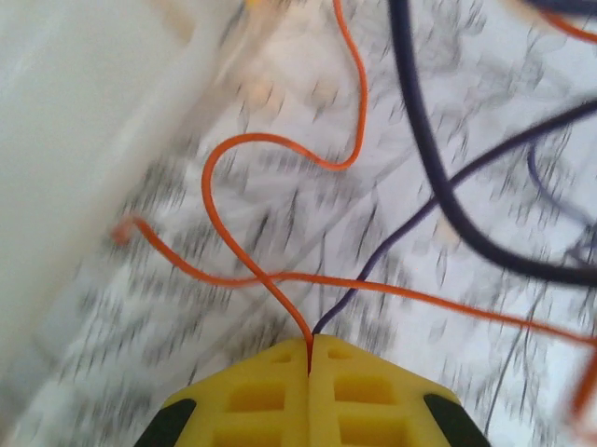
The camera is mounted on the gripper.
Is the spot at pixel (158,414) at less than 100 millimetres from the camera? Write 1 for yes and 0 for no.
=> 1
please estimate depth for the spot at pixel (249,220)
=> ~9.9 centimetres
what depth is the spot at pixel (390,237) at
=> ~10.3 centimetres
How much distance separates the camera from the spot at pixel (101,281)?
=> ~9.2 centimetres
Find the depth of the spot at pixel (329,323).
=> ~9.8 centimetres
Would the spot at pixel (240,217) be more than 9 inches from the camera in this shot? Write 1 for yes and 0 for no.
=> 0
